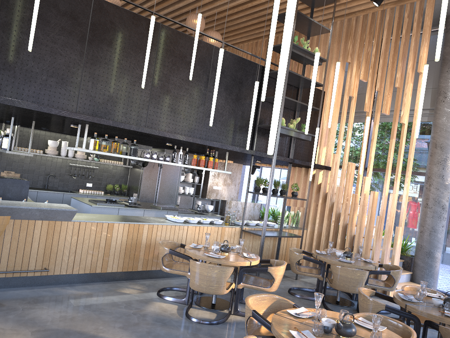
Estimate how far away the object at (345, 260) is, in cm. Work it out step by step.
Opposite edges: (337, 259), (354, 262)
True span ≈ 27.7 cm
Span in pixels = √((354 - 337)² + (262 - 259)²) = 17 px
Focal length ≈ 390 px
Depth = focal length · true span / span in pixels = 390 · 27.7 / 17 = 635.5 cm
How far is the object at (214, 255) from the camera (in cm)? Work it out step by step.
Opposite edges: (203, 252), (224, 257)
True span ≈ 28.8 cm
Span in pixels = √((224 - 203)² + (257 - 252)²) = 22 px
Depth = focal length · true span / span in pixels = 390 · 28.8 / 22 = 510.5 cm
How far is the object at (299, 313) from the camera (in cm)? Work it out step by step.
Opposite edges: (288, 312), (315, 312)
True span ≈ 23.2 cm
Span in pixels = 315 - 288 = 27 px
Depth = focal length · true span / span in pixels = 390 · 23.2 / 27 = 335.1 cm
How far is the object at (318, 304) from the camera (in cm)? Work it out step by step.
Opposite edges: (317, 292), (317, 320)
True span ≈ 23.8 cm
Span in pixels = 320 - 292 = 28 px
Depth = focal length · true span / span in pixels = 390 · 23.8 / 28 = 331.5 cm
